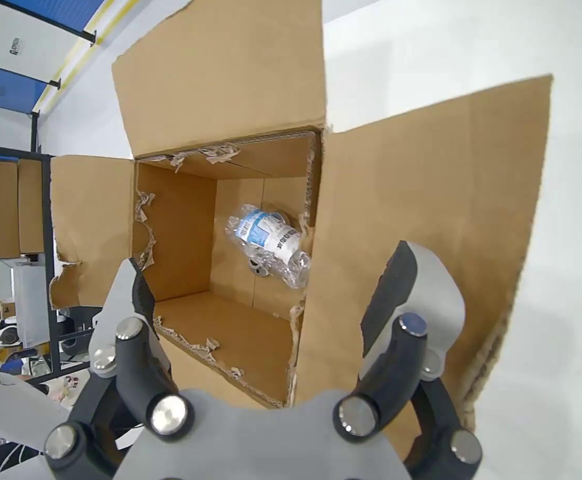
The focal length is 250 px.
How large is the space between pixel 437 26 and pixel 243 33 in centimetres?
23.1

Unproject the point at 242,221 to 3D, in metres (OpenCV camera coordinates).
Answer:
(-0.073, -0.023, 0.377)

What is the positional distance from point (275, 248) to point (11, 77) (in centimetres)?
440.0

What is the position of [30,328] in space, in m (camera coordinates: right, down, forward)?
(-0.823, 0.284, 0.726)

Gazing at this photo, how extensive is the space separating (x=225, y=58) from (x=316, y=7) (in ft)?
0.308

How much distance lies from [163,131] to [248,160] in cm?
11.1

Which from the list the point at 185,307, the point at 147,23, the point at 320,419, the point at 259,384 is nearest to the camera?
the point at 320,419

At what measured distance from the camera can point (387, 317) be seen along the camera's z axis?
0.086 m

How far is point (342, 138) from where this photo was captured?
0.570 ft

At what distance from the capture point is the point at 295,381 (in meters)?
0.215

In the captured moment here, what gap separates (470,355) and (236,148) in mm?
250

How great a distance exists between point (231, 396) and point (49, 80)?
4.496 metres

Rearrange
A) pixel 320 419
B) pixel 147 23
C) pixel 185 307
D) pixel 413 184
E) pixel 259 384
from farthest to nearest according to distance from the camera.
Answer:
pixel 147 23 > pixel 185 307 > pixel 259 384 > pixel 413 184 > pixel 320 419

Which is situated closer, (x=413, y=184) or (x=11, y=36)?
(x=413, y=184)

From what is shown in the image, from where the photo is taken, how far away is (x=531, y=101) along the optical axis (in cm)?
12.1

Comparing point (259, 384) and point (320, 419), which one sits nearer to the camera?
point (320, 419)

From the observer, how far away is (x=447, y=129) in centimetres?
14.0

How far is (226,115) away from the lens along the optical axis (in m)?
0.238

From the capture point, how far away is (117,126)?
1.978 metres

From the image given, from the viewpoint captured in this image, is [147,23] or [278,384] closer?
[278,384]

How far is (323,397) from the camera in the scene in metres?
0.064

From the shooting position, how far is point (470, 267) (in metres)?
0.140

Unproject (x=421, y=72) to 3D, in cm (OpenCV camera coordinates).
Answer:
(15.1, -19.2, 28.7)
